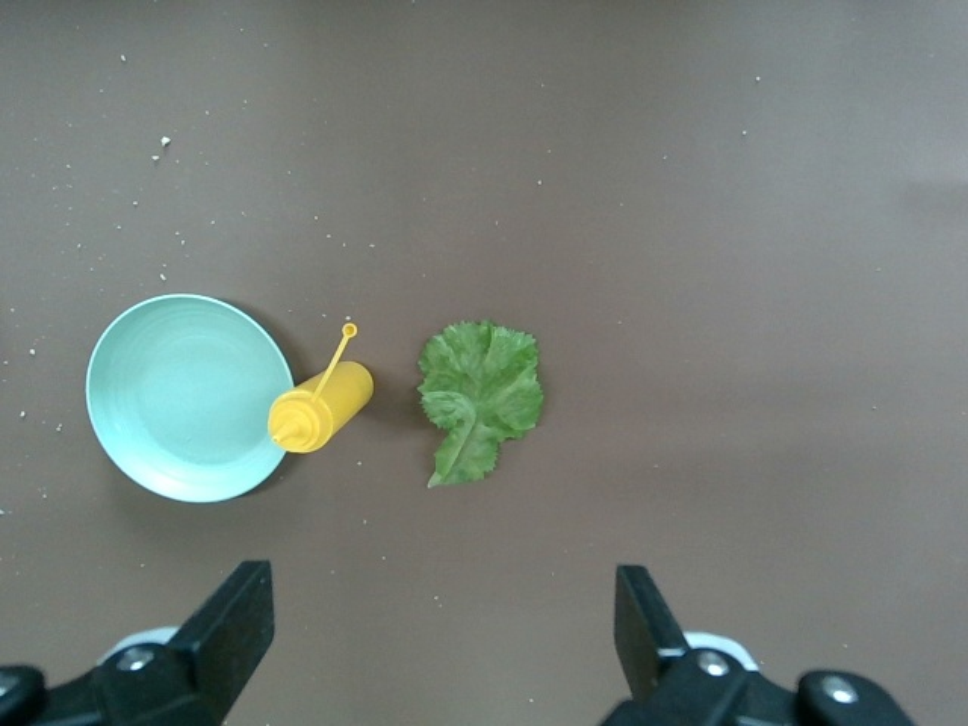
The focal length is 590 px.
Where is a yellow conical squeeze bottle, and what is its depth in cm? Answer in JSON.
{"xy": [313, 409], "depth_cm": 41.2}
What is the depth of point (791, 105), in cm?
51.1
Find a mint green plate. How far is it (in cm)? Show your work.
Pixel: (186, 374)
Opposite edges: (174, 498), (200, 297)
Size in the image = sqrt((200 - 174)^2 + (498 - 297)^2) = 203 px
Actual size ≈ 19.5 cm
Distance = focal length * actual size / size in the image = 590 * 19.5 / 203 = 56.7 cm
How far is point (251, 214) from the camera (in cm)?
53.7
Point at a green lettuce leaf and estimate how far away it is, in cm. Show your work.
Pixel: (481, 394)
Opposite edges: (472, 323), (489, 472)
Size in the image = sqrt((489 - 472)^2 + (472 - 323)^2) = 150 px
Actual size ≈ 14.3 cm
Distance = focal length * actual size / size in the image = 590 * 14.3 / 150 = 56.2 cm
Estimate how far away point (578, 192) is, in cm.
52.8
